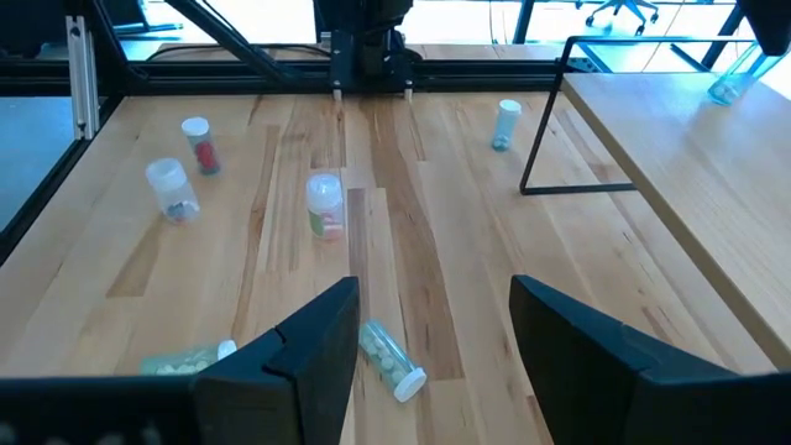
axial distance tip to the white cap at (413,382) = 136 mm.
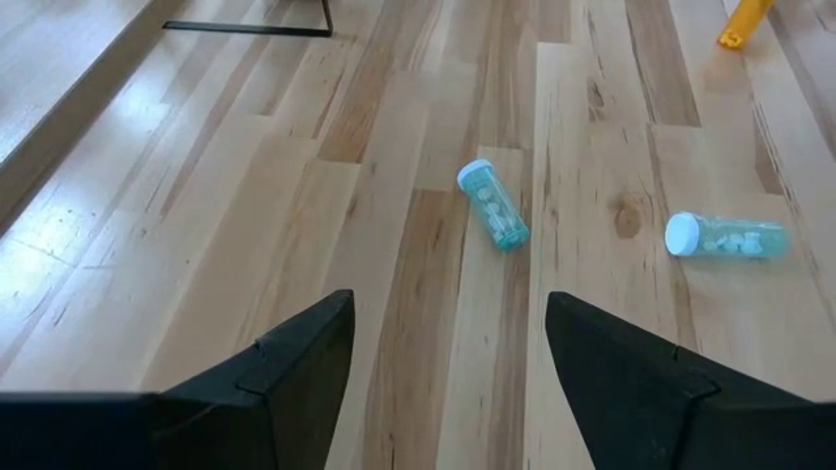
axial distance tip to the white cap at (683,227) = 156 mm.
